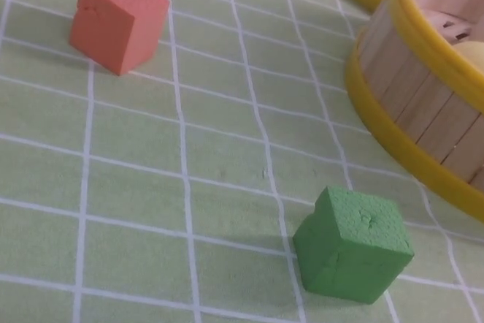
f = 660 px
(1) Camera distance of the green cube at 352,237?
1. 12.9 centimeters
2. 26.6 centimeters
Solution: 2
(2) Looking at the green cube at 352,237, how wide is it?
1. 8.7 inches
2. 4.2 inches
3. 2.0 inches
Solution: 3
